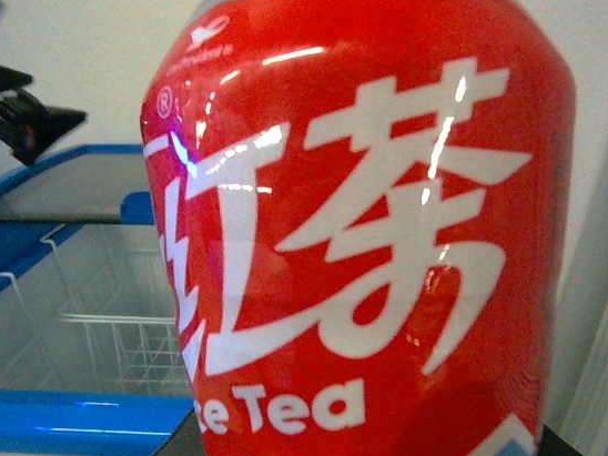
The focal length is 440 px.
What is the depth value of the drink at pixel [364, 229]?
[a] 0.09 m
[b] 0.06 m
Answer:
[b] 0.06 m
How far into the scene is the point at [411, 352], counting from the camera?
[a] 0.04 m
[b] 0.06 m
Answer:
[b] 0.06 m
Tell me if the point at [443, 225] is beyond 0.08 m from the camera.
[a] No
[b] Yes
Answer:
[a] No
